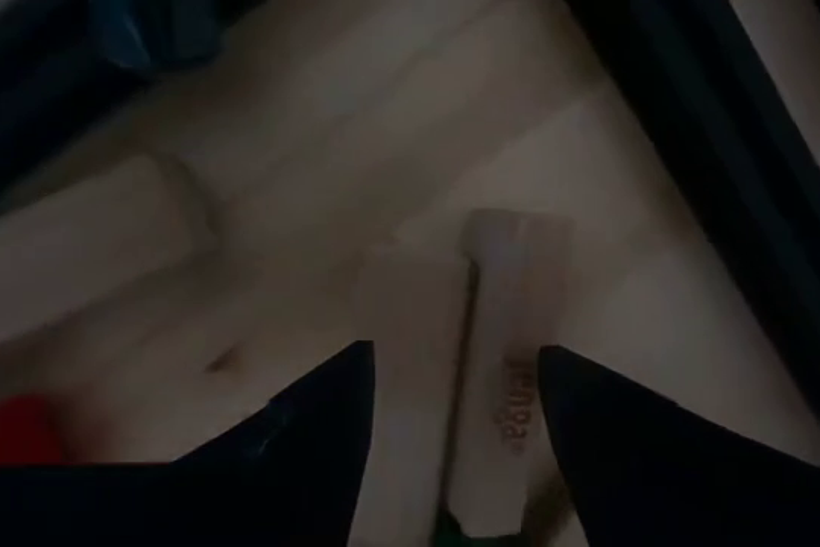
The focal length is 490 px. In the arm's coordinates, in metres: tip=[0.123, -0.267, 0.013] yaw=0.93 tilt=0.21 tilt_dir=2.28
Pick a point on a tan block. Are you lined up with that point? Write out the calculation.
Tan block: at (510, 373)
Where the gripper would land: (460, 352)
Error right in the picture: about 0.010 m
Error up in the picture: about -0.004 m
Picture right, in the arm's axes = (cos(yaw), sin(yaw)) = (cos(0.93), sin(0.93)) = (0.598, 0.802)
Picture up, in the arm's axes = (-sin(yaw), cos(yaw)) = (-0.802, 0.598)
Move = error right * picture right + error up * picture up = 0.010 * (0.598, 0.802) + (-0.004) * (-0.802, 0.598) = (0.009, 0.006) m
Goal = tip + move = (0.123, -0.267) + (0.009, 0.006) = (0.132, -0.261) m
Length of the move = sqrt(0.009^2 + 0.006^2) = 0.011 m
Lined up (within 0.02 m)? 0.011 < 0.02, so yes
